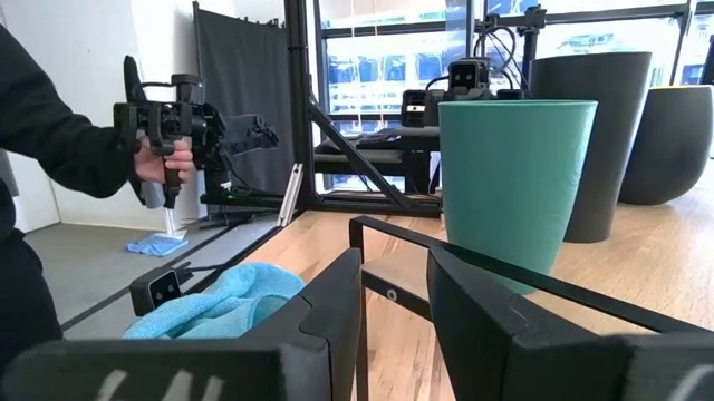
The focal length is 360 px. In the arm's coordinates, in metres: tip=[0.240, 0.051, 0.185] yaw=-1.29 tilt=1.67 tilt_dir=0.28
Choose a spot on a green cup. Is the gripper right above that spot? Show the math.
Green cup: pixel (515, 191)
Going straight down, the gripper lands: below the picture
Gap right in the picture ≈ 0.061 m
Gap up in the picture ≈ 0.065 m
Picture right, in the arm's axes = (cos(yaw), sin(yaw)) = (cos(-1.29), sin(-1.29)) = (0.277, -0.961)
Picture up, in the arm's axes = (-sin(yaw), cos(yaw)) = (0.961, 0.277)
Move = gap right × picture right + gap up × picture up = 0.061 × (0.277, -0.961) + 0.065 × (0.961, 0.277) = (0.079, -0.041) m
New position = tip + move = (0.240, 0.051) + (0.079, -0.041) = (0.319, 0.010) m
Distance to move = √(0.079² + (-0.041)²) = 0.089 m
Lined up (within 0.02 m)? 0.089 ≥ 0.02, so no
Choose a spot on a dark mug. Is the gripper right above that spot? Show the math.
Dark mug: pixel (682, 145)
Going straight down, the gripper lands: below the picture
Gap right in the picture ≈ 0.263 m
Gap up in the picture ≈ 0.209 m
Picture right, in the arm's axes = (cos(yaw), sin(yaw)) = (cos(-1.29), sin(-1.29)) = (0.277, -0.961)
Picture up, in the arm's axes = (-sin(yaw), cos(yaw)) = (0.961, 0.277)
Move = gap right × picture right + gap up × picture up = 0.263 × (0.277, -0.961) + 0.209 × (0.961, 0.277) = (0.274, -0.195) m
New position = tip + move = (0.240, 0.051) + (0.274, -0.195) = (0.514, -0.144) m
Distance to move = √(0.274² + (-0.195)²) = 0.336 m
Lined up (within 0.02 m)? 0.336 ≥ 0.02, so no
